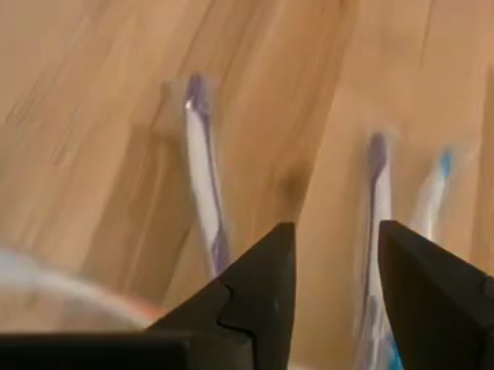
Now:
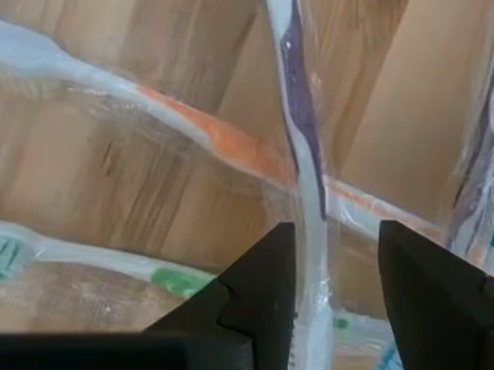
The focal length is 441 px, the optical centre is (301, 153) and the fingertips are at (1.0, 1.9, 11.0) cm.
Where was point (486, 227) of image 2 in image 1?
out of view
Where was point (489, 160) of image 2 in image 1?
[374, 323]
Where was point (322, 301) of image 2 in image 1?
out of view
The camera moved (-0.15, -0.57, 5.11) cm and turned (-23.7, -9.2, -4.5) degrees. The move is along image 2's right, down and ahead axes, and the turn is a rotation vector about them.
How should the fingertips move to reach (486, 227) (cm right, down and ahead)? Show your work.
In image 1: out of view, so can't triangulate
Depth by eye ≈ 14.0 cm
Right of the camera = (x − centre x) × depth / focal length = (486 − 301) × 14.0 / 441 = 5.9 cm
Down from the camera = (y − centre y) × depth / focal length = (227 − 153) × 14.0 / 441 = 2.3 cm
Offset = (right, down, depth) − fingertips = (5.9, 2.3, 14.0) − (1.0, 1.9, 11.0) = (4.9, 0.4, 3.0) cm
Would closing now pinch that exact spot? no
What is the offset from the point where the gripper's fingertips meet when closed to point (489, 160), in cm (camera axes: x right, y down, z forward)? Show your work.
In image 1: (374, 323)
Lens distortion: small
Without the rotation = (374, 323) rotated by (23.7, 9.2, 4.5) degrees = (436, 143)
Disparity in x = 436 − 489 = -53 px
Pixels from centre = 436 − 301 = 135 px
Depth = (focal length × move right − pixels from centre × move ahead) / disparity = (441 × (-0.15) − 135 × 5.11) / (-53) = (-66.15 − 689.85) / (-53) = -756 / (-53) = 14.3 cm
Right of the camera = (x − centre x) × depth / focal length = (489 − 301) × 14.3 / 441 = 6.1 cm
Down from the camera = (y − centre y) × depth / focal length = (160 − 153) × 14.3 / 441 = 0.2 cm
Offset = (right, down, depth) − fingertips = (6.1, 0.2, 14.3) − (1.0, 1.9, 11.0) = (5.1, -1.7, 3.3) cm
Would closing now pinch that exact spot? no
